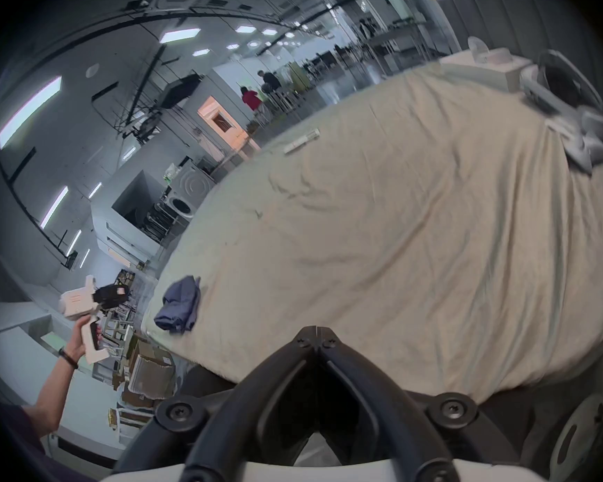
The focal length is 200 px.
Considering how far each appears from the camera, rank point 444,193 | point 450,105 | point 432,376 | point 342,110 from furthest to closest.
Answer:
1. point 342,110
2. point 450,105
3. point 444,193
4. point 432,376

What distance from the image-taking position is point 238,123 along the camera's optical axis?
644.2cm

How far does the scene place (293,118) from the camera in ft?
12.791

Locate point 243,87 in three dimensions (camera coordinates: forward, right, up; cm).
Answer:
(521.4, -202.6, 513.7)

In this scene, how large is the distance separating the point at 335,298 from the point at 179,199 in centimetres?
301.8

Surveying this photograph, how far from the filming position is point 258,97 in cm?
533.0

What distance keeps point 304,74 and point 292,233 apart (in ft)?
23.163

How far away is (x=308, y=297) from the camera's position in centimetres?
27.8

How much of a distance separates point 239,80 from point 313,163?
7478mm

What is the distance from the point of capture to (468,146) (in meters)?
0.235

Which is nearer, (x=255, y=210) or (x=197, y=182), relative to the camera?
(x=255, y=210)

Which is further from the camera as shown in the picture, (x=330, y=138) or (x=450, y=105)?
(x=330, y=138)

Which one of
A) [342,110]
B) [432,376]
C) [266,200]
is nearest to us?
[432,376]

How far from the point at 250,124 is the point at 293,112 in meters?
2.725

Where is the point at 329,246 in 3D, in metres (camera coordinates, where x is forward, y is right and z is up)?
(0.314, 0.045, -0.009)

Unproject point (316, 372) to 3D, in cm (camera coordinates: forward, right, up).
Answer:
(7.9, 0.6, -6.2)

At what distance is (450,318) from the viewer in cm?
15.1

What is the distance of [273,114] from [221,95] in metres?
2.365

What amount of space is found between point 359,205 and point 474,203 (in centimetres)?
18.6

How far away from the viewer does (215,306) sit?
421mm

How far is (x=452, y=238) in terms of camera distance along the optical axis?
19.3 cm

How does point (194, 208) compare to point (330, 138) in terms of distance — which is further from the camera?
point (194, 208)

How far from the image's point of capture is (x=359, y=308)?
0.729ft
